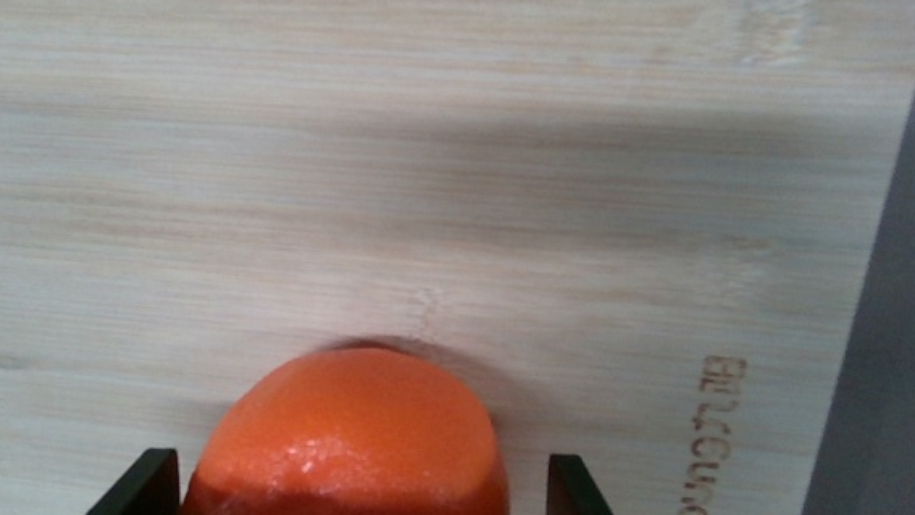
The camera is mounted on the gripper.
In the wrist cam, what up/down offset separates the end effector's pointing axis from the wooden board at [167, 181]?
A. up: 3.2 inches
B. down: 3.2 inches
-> A.
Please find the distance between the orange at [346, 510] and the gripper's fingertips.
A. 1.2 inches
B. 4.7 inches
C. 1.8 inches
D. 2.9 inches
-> C.
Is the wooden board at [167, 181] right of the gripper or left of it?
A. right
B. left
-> B.
